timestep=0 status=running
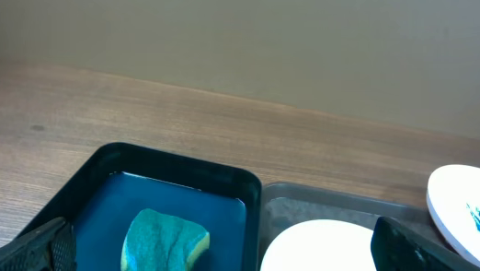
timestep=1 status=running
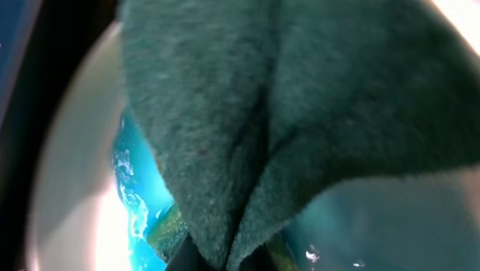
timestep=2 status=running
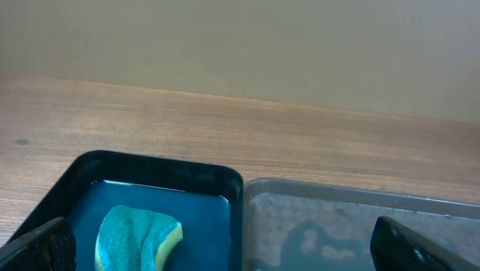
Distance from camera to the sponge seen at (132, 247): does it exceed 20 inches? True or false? false
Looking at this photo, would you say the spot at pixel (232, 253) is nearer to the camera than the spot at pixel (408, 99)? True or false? true
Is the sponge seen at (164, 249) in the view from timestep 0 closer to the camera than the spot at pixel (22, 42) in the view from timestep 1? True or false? false
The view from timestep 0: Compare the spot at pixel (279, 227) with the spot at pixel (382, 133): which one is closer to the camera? the spot at pixel (279, 227)
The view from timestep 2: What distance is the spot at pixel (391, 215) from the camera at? 14.7 inches
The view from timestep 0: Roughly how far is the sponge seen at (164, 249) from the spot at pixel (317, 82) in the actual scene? 18.0 inches
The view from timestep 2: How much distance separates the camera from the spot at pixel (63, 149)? 15.2 inches
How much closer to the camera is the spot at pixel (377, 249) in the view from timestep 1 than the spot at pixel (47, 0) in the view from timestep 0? 15.5 inches
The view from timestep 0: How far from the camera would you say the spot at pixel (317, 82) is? 23.4 inches
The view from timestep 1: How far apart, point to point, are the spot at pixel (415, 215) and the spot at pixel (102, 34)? 5.0 inches
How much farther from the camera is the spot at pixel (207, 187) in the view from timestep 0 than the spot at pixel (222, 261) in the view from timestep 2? 2.7 inches
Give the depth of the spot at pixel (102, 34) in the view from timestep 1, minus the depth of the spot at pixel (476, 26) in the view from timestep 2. -19.0 inches
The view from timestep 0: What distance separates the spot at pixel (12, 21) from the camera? 20.7 inches
